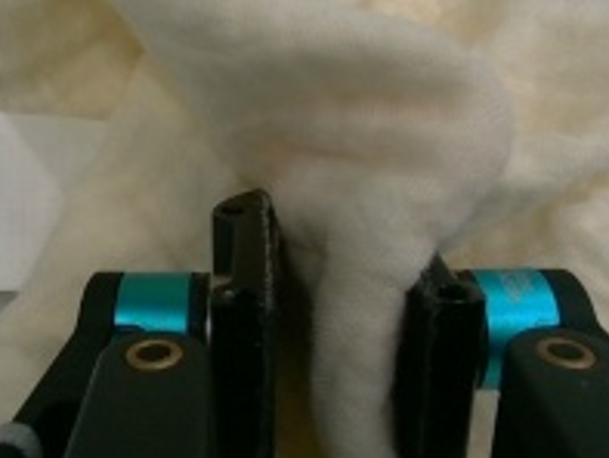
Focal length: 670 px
Query: What's the range from the camera to pixel [143, 215]?
Result: approximately 10.7 cm
Query: What depth would a depth sensor at the camera report for pixel [579, 264]?
Result: approximately 10.5 cm
Query: Pixel [307, 1] — depth?
Result: approximately 8.9 cm
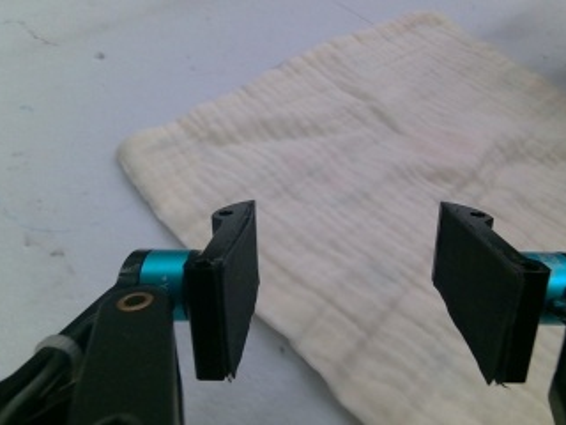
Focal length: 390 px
Query: What's the range from the camera to the cloth at [428, 160]?
Result: approximately 22.7 cm
Query: What depth would a depth sensor at the camera report for pixel [375, 39]?
Result: approximately 29.9 cm
Query: Pixel [246, 66] — depth?
Result: approximately 26.3 cm
